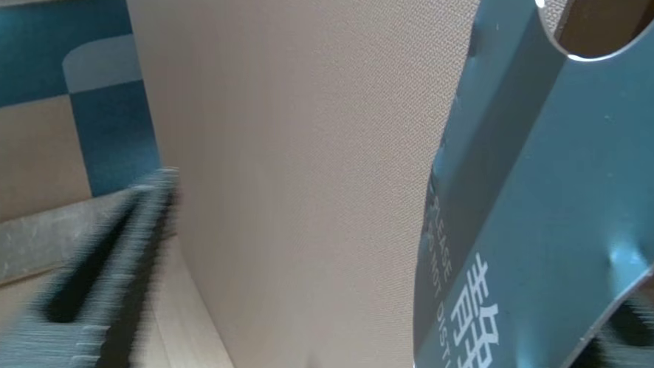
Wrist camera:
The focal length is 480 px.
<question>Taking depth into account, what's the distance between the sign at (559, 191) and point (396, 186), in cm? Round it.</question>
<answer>17 cm</answer>
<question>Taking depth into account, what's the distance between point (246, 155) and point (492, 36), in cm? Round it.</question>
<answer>38 cm</answer>
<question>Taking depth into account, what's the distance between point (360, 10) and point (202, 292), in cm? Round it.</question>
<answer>100 cm</answer>
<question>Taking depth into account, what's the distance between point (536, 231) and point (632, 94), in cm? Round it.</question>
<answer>3 cm</answer>
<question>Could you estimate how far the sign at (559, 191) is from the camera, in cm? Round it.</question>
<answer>8 cm</answer>
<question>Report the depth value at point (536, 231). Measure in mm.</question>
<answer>88 mm</answer>
